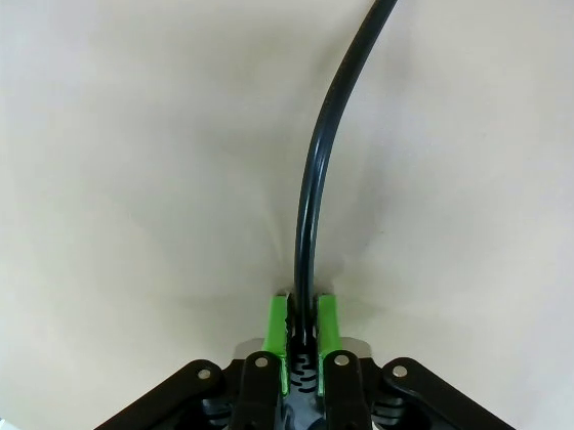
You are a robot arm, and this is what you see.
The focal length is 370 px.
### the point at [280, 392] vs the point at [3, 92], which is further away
the point at [3, 92]

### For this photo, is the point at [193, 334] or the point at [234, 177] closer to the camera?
the point at [234, 177]

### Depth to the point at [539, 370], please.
16.2 cm

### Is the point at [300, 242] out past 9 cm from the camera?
yes

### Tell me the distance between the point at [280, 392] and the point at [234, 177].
7.8 cm

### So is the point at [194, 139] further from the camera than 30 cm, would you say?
no

